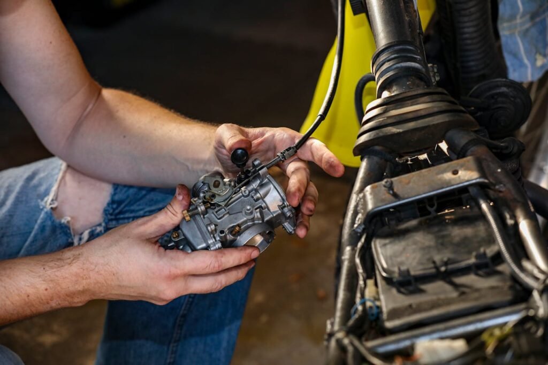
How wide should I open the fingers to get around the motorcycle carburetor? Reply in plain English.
I'd estimate 0.100 m.
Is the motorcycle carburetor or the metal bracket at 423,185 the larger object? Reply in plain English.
The motorcycle carburetor is bigger in reality.
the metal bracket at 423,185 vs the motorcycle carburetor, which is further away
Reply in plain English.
The motorcycle carburetor, by depth.
